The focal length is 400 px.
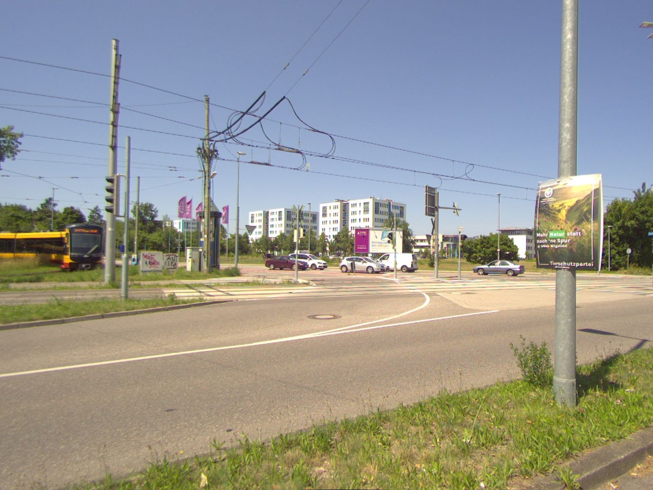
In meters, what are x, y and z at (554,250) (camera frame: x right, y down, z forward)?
(2.17, 0.05, 3.71)

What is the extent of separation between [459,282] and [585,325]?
13.9 meters

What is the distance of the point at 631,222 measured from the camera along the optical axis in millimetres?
46583

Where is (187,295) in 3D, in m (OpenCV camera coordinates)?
(-4.71, 1.65, 13.94)

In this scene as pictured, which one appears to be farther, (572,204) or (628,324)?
(628,324)

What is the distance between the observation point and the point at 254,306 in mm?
11108

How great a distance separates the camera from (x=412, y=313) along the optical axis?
9.69 metres

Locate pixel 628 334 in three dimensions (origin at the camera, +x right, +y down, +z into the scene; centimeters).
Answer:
(559, 159, 715)

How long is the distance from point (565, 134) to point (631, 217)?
55.3m

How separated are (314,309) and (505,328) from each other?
15.6 feet

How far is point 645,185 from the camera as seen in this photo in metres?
49.9

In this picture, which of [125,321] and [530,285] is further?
[530,285]

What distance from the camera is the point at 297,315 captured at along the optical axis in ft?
31.3

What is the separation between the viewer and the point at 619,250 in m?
47.4

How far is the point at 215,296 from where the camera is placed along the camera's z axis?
13792 mm

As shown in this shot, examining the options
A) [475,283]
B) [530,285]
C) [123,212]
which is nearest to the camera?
[123,212]

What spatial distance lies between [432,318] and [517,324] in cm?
176

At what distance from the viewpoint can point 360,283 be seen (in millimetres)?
19990

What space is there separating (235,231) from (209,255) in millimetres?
2491

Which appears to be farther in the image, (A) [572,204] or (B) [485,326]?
(B) [485,326]

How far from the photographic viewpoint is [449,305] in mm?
11114

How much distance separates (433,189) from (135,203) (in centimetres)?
2708

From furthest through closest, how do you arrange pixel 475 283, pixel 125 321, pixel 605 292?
pixel 475 283
pixel 605 292
pixel 125 321
